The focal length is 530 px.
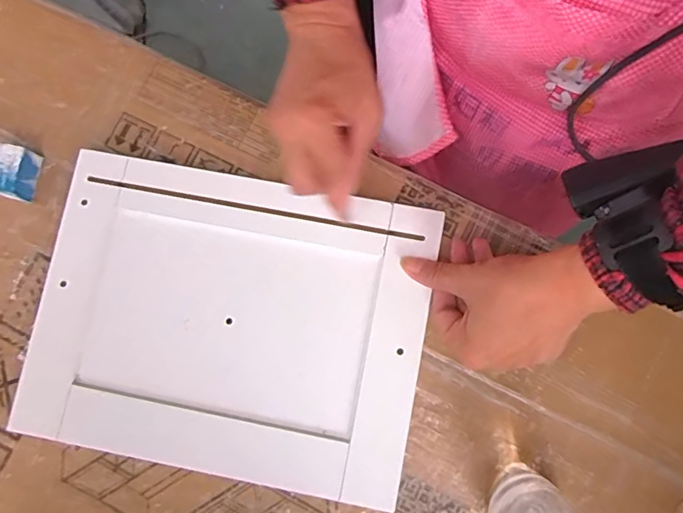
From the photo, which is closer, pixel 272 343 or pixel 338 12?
pixel 338 12

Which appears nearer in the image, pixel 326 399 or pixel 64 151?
pixel 326 399

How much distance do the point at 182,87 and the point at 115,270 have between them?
157 mm

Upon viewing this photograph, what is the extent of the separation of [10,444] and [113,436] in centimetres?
7.9

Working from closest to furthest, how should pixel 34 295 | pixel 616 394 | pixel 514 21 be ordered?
pixel 514 21 → pixel 616 394 → pixel 34 295

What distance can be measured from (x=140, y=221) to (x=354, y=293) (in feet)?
0.573

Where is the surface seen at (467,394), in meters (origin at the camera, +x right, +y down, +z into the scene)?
(0.093, 0.101, 0.389)

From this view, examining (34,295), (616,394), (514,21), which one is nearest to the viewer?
(514,21)

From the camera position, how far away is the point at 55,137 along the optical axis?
44.0cm

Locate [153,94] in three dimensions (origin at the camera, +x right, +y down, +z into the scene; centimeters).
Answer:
(-15.4, -13.4, 43.7)

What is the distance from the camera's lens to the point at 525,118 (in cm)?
41.8

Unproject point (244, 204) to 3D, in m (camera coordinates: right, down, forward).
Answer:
(-0.074, -0.040, 0.407)

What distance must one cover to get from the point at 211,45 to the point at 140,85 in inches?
38.74

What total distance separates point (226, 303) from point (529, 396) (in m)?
0.235

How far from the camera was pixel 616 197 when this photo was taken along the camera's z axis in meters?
0.300

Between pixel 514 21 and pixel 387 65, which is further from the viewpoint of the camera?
pixel 387 65

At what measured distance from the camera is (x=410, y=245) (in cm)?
39.2

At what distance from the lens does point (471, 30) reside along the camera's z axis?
1.182 ft

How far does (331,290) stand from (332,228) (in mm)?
47

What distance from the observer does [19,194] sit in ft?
1.387

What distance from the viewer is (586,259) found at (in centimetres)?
28.7

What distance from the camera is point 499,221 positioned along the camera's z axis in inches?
15.70

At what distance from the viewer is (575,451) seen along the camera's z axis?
0.377 meters
